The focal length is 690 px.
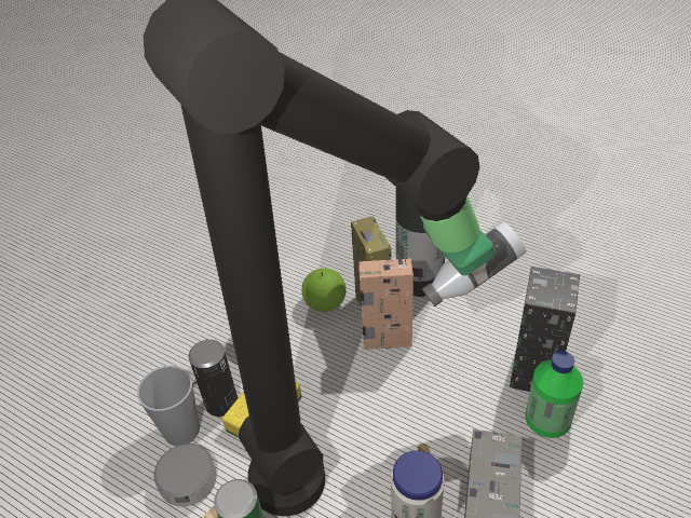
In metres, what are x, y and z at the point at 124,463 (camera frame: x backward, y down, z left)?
(-1.042, 0.308, 0.333)

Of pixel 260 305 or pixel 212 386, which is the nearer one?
pixel 260 305

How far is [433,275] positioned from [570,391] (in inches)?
13.46

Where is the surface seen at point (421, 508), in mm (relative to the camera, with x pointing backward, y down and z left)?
(-844, 305, -93)

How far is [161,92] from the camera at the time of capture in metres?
1.84

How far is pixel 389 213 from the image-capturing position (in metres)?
1.43

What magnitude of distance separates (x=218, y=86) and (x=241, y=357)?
0.35 meters

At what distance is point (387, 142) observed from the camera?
2.208 feet

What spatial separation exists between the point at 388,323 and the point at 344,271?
0.21 metres

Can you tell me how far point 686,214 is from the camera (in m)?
1.38

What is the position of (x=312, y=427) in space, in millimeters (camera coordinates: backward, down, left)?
(-1069, 261, 51)

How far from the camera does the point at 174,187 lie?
153.4 centimetres

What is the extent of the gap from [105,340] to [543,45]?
1.40 metres

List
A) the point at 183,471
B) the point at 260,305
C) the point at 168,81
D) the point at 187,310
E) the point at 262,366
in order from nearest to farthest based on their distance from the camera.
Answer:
the point at 168,81 → the point at 260,305 → the point at 262,366 → the point at 183,471 → the point at 187,310

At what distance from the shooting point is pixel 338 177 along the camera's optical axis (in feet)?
5.01

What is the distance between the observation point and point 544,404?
98.6 centimetres

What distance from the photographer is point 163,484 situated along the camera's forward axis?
976 mm

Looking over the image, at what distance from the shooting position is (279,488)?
0.91 metres

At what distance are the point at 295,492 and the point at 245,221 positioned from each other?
1.584ft

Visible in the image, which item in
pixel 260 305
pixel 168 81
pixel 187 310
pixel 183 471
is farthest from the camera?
pixel 187 310

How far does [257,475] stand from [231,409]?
0.402 feet

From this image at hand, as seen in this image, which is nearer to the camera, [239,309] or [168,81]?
[168,81]

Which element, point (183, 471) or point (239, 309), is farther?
point (183, 471)
